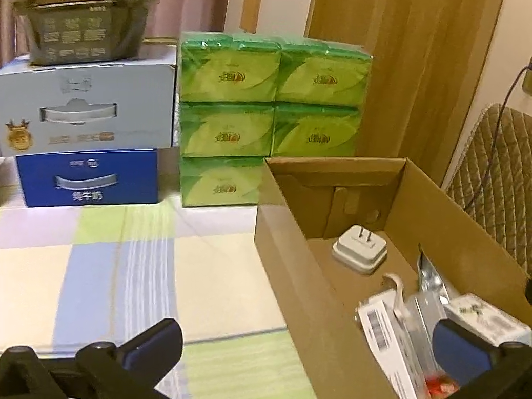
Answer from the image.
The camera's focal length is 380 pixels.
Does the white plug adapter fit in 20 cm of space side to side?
yes
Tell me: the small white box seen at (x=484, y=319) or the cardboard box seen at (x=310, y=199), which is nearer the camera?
small white box
